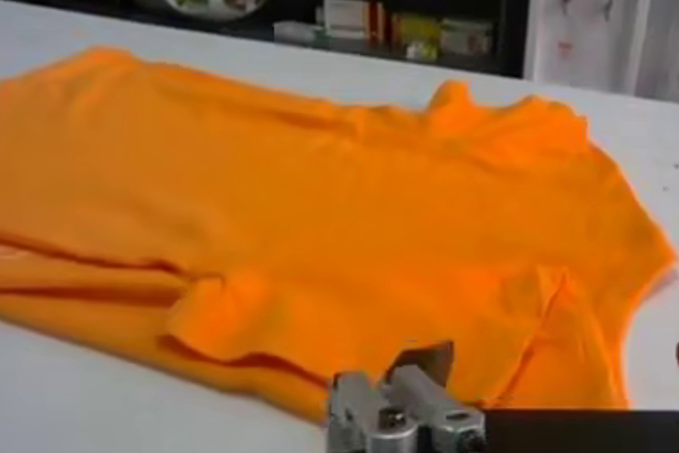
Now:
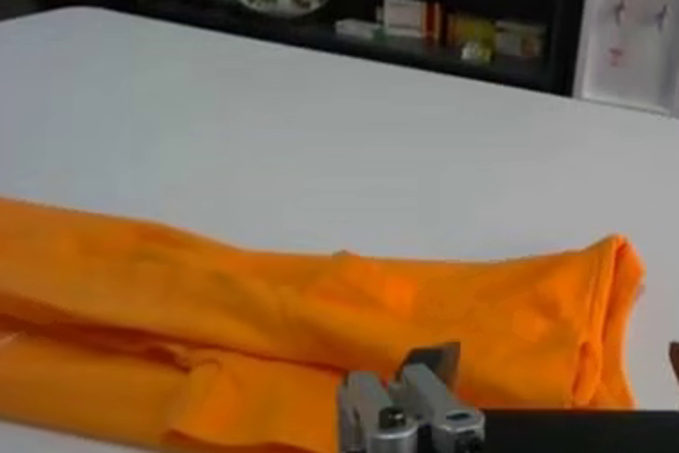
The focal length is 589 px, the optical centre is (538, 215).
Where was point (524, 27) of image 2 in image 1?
[470, 25]
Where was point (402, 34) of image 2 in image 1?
[345, 36]
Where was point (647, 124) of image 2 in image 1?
[592, 101]
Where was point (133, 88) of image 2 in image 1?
[17, 76]
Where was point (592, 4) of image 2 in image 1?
out of view
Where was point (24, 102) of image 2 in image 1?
out of view
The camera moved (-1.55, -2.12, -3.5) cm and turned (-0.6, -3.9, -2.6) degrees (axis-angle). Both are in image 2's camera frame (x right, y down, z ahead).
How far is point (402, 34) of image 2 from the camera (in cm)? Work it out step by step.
Same point in image 1: (345, 36)
Lens distortion: small
Corrected for the turn = (345, 36) rotated by (0.6, 3.9, 2.6) degrees = (396, 25)
Parallax in y = 25 - 34 = -9 px, too small to triangulate
Depth by eye ~ 189.1 cm
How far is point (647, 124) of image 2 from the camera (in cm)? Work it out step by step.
Same point in image 1: (592, 101)
Lens distortion: small
Corrected for the turn = (592, 101) rotated by (0.6, 3.9, 2.6) degrees = (638, 97)
Parallax in y = 97 - 124 = -27 px
Pixels from centre = 97 - 215 = -118 px
Depth = (focal length * move down - pixels from centre * move ahead) / parallax = (589 * (-2.12) - (-118) * (-3.5)) / (-27) = (-1248.68 - 413) / (-27) = -1661.68 / (-27) = 61.5 cm
